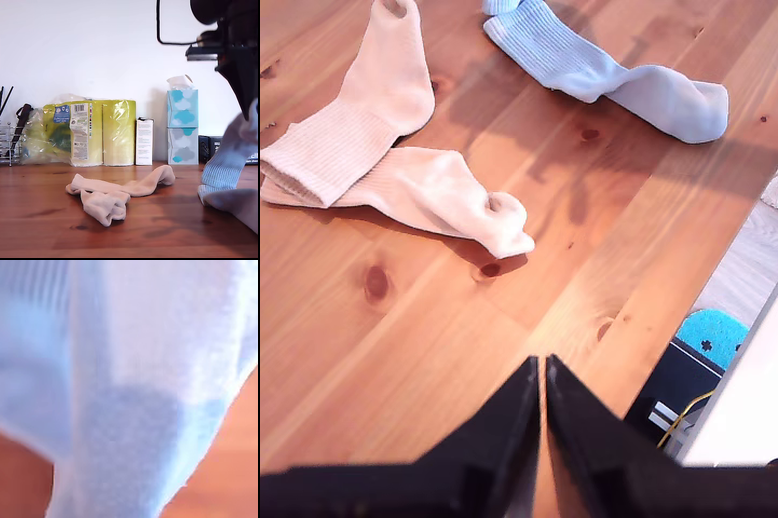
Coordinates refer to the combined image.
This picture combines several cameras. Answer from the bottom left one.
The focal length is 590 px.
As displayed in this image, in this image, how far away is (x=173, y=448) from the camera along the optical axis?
0.456 feet

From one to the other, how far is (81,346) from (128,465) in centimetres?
2.9

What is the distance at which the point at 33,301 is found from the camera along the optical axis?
9.13 inches

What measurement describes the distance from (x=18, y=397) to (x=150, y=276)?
115mm

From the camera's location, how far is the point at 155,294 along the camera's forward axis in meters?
0.13

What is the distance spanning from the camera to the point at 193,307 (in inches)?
5.14

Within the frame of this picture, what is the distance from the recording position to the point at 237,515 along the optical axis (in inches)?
10.77

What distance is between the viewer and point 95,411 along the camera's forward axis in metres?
0.13

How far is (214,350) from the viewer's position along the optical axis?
0.13 m

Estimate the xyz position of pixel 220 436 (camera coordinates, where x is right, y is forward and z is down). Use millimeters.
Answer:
(41, 262, 21)

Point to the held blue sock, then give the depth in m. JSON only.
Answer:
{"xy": [171, 317], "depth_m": 0.131}

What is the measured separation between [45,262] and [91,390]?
114 mm

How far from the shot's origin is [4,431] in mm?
257

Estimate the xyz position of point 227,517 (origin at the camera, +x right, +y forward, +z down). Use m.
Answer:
(0.046, 0.274, 0.060)
